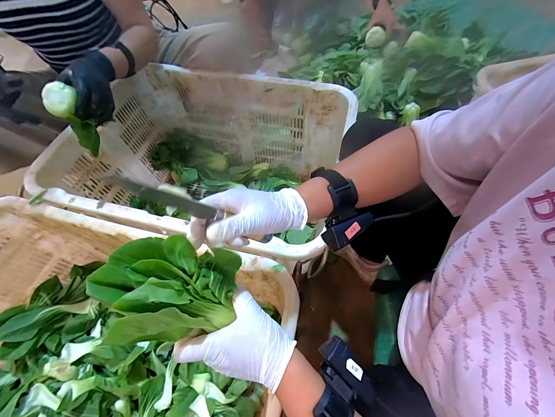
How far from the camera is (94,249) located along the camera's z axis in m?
0.657

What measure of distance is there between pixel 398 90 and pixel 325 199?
0.723 m

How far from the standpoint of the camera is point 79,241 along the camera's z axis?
61.9 centimetres

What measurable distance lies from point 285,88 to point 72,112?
1.509 ft

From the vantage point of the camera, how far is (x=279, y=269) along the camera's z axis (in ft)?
1.360

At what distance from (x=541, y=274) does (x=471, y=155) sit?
0.127 meters

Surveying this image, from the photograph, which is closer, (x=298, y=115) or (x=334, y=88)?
(x=334, y=88)

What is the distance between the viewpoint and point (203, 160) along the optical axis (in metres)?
0.920

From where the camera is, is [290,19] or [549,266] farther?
[290,19]

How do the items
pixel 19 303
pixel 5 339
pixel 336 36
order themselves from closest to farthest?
pixel 5 339, pixel 19 303, pixel 336 36

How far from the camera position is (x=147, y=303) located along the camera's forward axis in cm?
22.1

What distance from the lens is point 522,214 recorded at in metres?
0.199

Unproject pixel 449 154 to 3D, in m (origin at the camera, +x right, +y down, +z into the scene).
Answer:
(0.196, -0.062, 0.289)

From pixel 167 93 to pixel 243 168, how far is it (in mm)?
322

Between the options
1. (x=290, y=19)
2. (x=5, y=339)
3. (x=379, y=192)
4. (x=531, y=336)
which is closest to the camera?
(x=531, y=336)

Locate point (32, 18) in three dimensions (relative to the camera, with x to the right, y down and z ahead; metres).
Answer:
(-0.538, -0.415, 0.557)

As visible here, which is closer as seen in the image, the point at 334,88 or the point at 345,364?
the point at 345,364

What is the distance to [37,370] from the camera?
1.814 ft

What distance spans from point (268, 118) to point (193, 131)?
291mm

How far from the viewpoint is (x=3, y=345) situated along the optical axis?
0.536 m

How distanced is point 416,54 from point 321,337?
2.976ft

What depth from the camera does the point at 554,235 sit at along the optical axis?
0.615 feet

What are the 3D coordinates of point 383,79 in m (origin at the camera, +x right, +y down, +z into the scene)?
(0.361, -0.441, 0.868)
